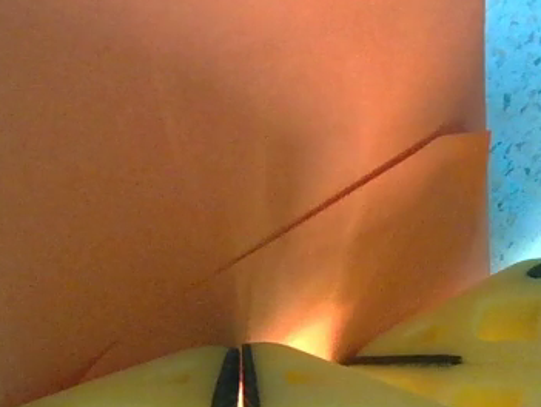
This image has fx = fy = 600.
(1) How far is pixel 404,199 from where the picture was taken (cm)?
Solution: 9.9
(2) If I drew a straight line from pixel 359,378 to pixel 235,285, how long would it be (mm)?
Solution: 21
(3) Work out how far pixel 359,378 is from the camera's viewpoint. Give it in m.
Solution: 0.078
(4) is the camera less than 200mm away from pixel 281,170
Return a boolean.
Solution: True
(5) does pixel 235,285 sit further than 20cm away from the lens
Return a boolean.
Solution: False
